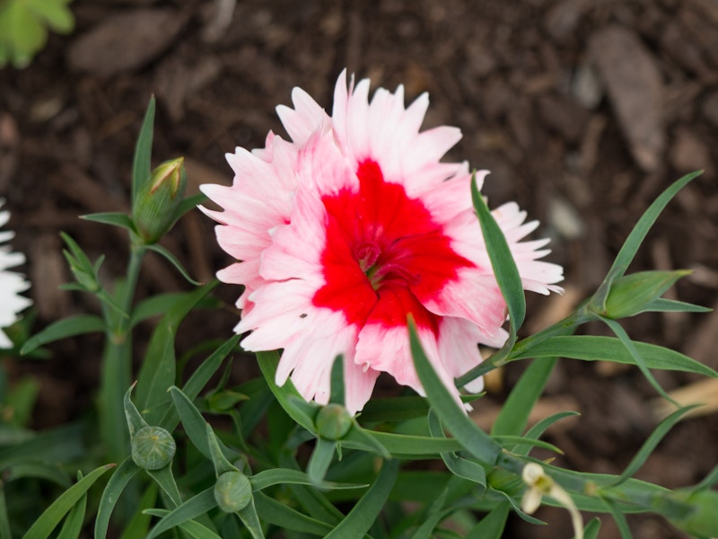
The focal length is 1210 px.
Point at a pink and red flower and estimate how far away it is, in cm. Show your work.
Location: (364, 245)
Edge pixels: (238, 148), (480, 358)
Apparent size = √((480 - 238)² + (358 - 148)²) = 320 px
Physical size ≈ 3.5 cm
Depth = focal length × physical size / apparent size = 1210 × 3.5 / 320 = 13.2 cm
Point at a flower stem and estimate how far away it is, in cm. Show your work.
Location: (118, 362)
Edge pixels: (110, 459), (134, 242)
Apparent size = √((134 - 110)² + (459 - 242)²) = 218 px
Physical size ≈ 3.0 cm
Depth = focal length × physical size / apparent size = 1210 × 3.0 / 218 = 16.7 cm
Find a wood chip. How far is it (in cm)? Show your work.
Location: (632, 91)
Edge pixels: (610, 26), (657, 168)
Apparent size = √((657 - 610)² + (168 - 26)²) = 150 px
Physical size ≈ 2.9 cm
Depth = focal length × physical size / apparent size = 1210 × 2.9 / 150 = 23.4 cm
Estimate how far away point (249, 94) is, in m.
0.224
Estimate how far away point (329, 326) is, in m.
0.128
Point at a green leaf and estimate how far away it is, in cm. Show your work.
Location: (502, 266)
Edge pixels: (475, 172), (514, 343)
Apparent size = √((514 - 475)² + (343 - 172)²) = 175 px
Physical size ≈ 1.8 cm
Depth = focal length × physical size / apparent size = 1210 × 1.8 / 175 = 12.4 cm
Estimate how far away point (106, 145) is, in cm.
22.1
